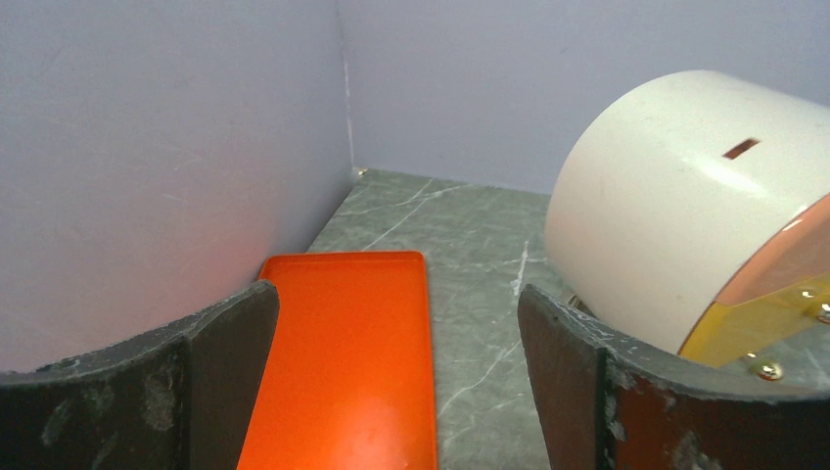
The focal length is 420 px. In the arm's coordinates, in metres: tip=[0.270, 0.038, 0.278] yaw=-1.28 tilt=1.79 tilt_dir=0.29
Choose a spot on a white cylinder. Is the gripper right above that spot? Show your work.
White cylinder: pixel (696, 170)
Going straight down, the gripper lands: below the picture
Offset right in the picture ≈ 0.196 m
Offset up in the picture ≈ 0.146 m
Picture right, in the arm's axes = (cos(yaw), sin(yaw)) = (cos(-1.28), sin(-1.28)) = (0.287, -0.958)
Picture up, in the arm's axes = (-sin(yaw), cos(yaw)) = (0.958, 0.287)
Move = offset right × picture right + offset up × picture up = 0.196 × (0.287, -0.958) + 0.146 × (0.958, 0.287) = (0.196, -0.146) m
Target = tip + move = (0.270, 0.038) + (0.196, -0.146) = (0.466, -0.108) m
Length of the move = √(0.196² + (-0.146)²) = 0.244 m
Lined up (within 0.02 m)? 0.244 ≥ 0.02, so no
